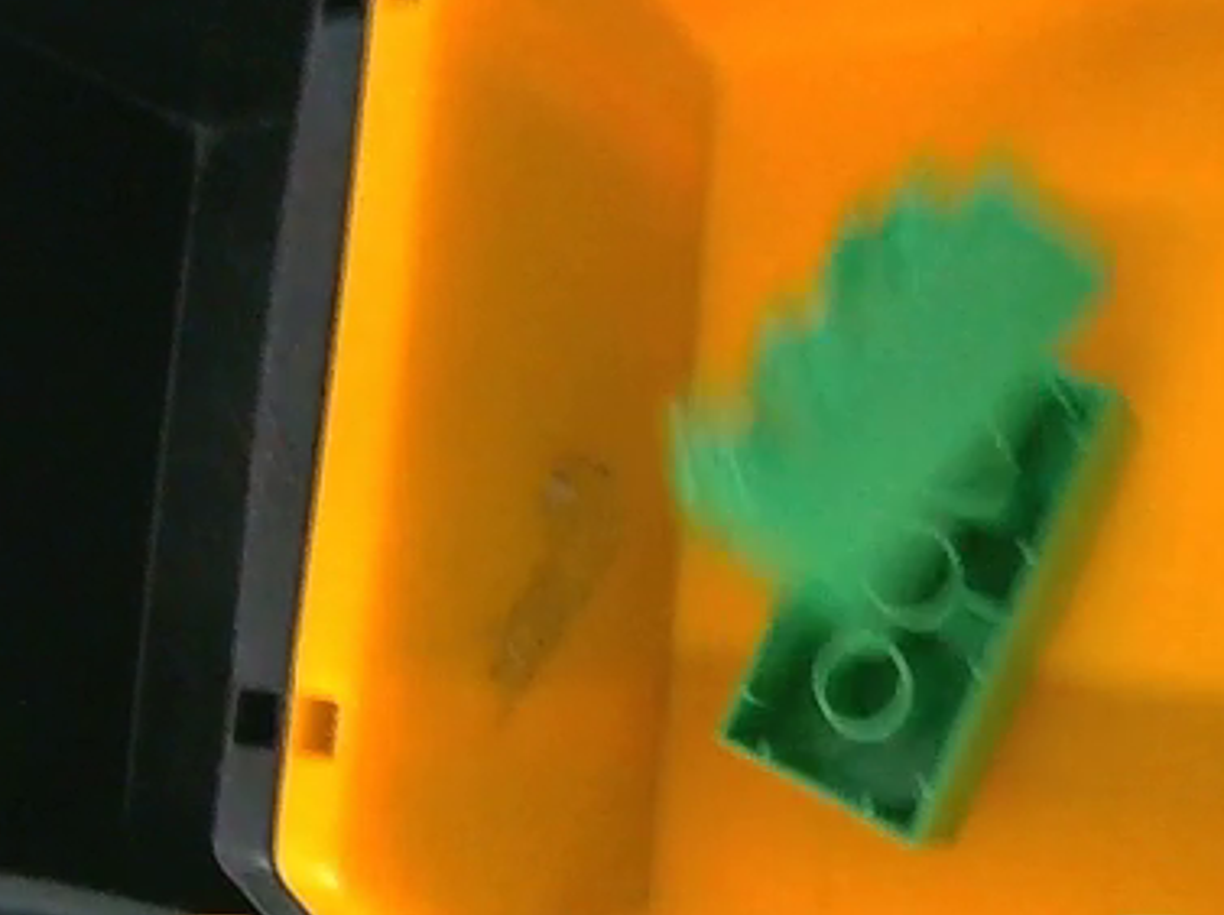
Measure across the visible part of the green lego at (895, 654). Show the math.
Physical size: about 5.3 cm
Endpoints: (830, 793), (1001, 429)
Size in the image = sqrt((1001 - 830)^2 + (793 - 429)^2) = 402 px
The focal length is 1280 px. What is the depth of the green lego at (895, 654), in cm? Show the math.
Distance = focal length * physical size / size in the image = 1280 * 5.3 / 402 = 16.9 cm
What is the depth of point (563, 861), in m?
0.181
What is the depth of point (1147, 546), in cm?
17.9
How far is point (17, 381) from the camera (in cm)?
23.5
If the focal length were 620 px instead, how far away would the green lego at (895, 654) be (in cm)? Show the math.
Distance = focal length * physical size / size in the image = 620 * 5.3 / 402 = 8.2 cm
